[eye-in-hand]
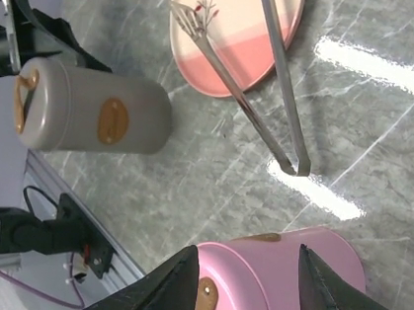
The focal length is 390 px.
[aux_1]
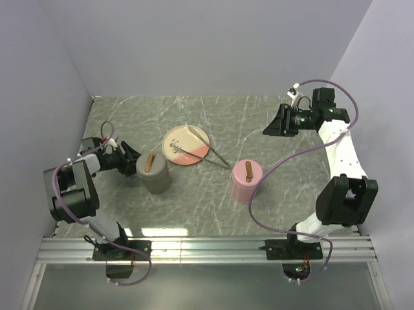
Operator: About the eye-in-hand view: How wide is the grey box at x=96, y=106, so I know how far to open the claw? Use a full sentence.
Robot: From the image, the width of the grey box at x=96, y=106 is estimated at 9.5 centimeters.
